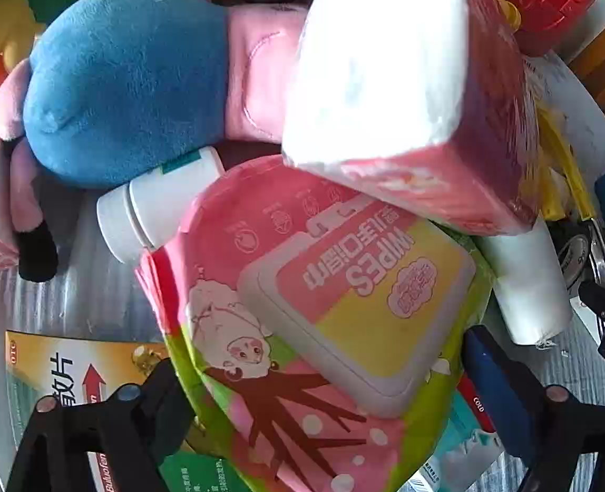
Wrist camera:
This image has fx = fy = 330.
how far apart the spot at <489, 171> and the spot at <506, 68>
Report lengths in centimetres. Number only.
3.3

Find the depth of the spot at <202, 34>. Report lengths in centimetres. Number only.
10.2

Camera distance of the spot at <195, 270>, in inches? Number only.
3.2

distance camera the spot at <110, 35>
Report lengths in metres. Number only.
0.083

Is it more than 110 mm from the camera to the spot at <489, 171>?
no

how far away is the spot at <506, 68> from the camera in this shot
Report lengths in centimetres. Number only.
6.6

